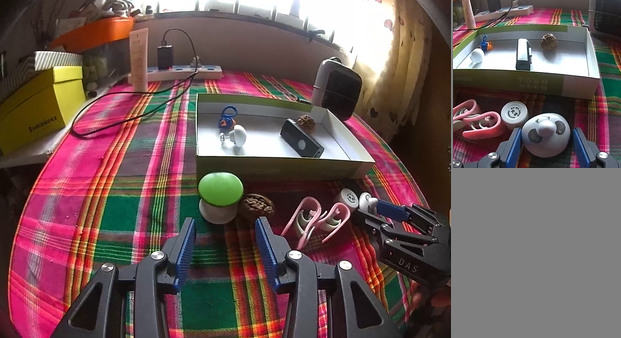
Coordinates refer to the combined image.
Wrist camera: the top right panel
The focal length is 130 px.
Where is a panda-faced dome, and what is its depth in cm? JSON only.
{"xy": [545, 146], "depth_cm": 10.4}
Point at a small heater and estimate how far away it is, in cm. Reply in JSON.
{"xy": [615, 13], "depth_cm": 20.0}
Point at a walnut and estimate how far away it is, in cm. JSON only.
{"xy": [548, 40], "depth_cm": 20.0}
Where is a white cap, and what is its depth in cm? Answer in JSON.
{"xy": [514, 113], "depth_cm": 12.1}
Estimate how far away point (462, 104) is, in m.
0.132
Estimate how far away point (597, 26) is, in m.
0.239
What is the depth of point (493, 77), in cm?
14.5
